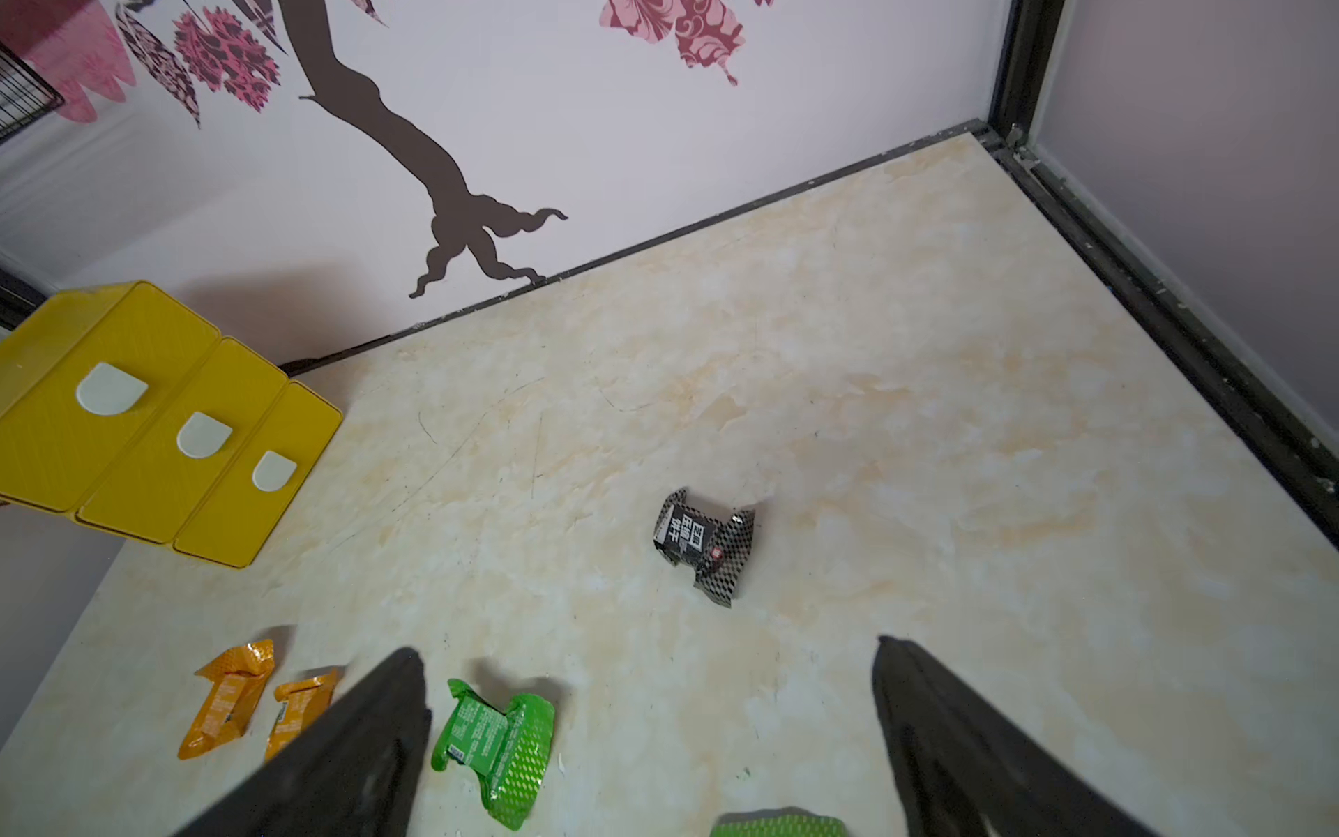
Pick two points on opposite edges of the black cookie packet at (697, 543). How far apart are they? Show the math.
Real size ≈ 6.9 cm
Edge pixels: (655, 528), (745, 560)
Size in pixels = √((745 − 655)² + (560 − 528)²) = 96 px
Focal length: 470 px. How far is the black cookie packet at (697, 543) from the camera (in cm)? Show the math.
Depth = focal length × real size ÷ size in pixels = 470 × 6.9 ÷ 96 = 33.8 cm
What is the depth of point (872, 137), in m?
0.522
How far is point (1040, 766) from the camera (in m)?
0.065
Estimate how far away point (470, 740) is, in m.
0.316
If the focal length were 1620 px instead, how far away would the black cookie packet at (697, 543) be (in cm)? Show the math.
Depth = focal length × real size ÷ size in pixels = 1620 × 6.9 ÷ 96 = 116.4 cm
